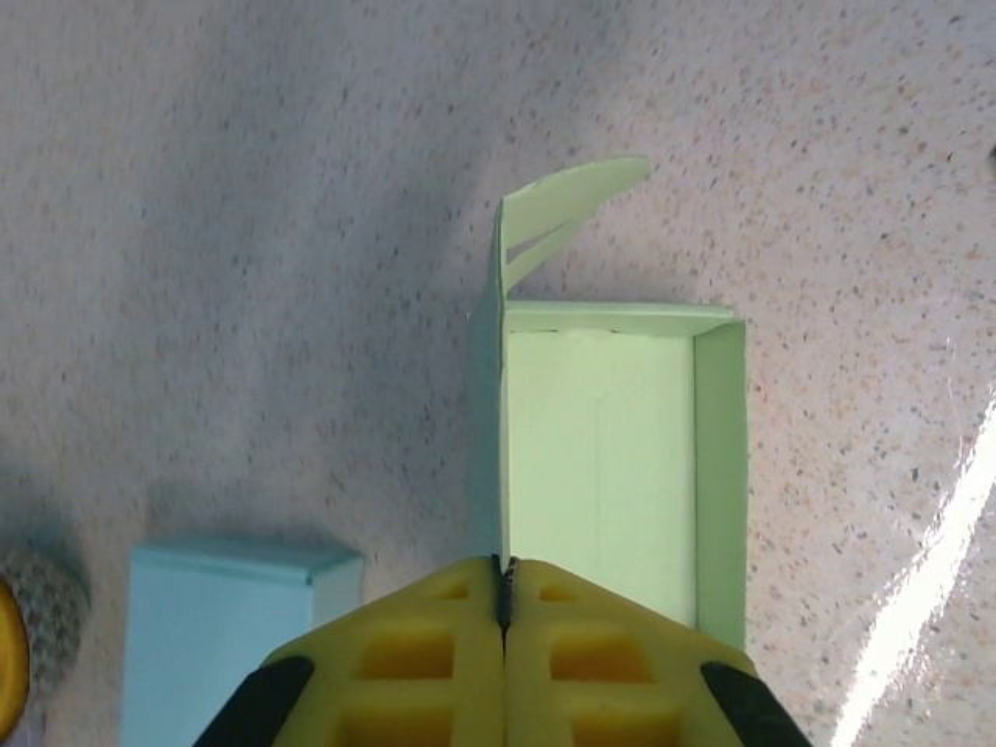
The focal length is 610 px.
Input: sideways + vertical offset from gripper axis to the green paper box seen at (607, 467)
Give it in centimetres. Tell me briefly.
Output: You'd move 4.5 centimetres to the right and 8.9 centimetres down.
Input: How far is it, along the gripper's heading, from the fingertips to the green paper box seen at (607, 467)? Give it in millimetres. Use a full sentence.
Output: To be level with the green paper box seen at (607, 467), the gripper must still advance 156 millimetres.
